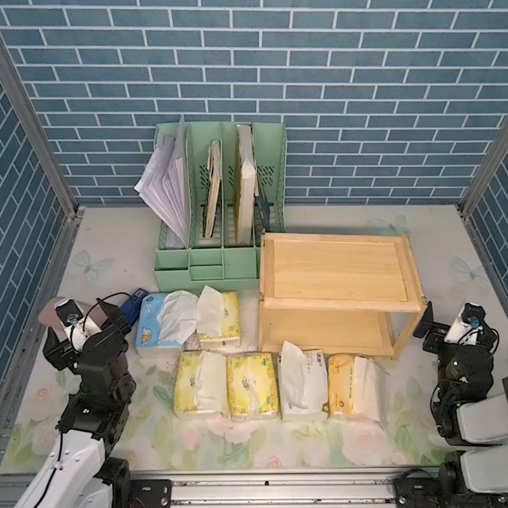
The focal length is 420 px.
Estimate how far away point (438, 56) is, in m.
0.932
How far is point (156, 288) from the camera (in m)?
1.037
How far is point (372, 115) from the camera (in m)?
1.041
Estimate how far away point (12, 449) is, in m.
0.816
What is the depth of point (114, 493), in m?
0.649
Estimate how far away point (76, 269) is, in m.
1.098
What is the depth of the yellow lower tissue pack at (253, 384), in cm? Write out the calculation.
Edges: (228, 384), (278, 384)
Physical span ≈ 10.3 cm
Apparent span = 278 - 228 = 50 px
Distance = focal length * physical span / apparent span = 420 * 10.3 / 50 = 86.5 cm
